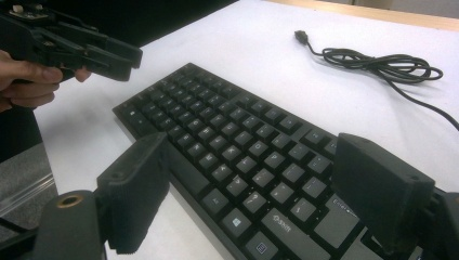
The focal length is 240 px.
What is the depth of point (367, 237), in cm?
14.3
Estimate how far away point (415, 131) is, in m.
0.215
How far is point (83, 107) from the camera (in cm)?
34.4
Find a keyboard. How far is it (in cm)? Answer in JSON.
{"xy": [252, 155], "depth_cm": 20.3}
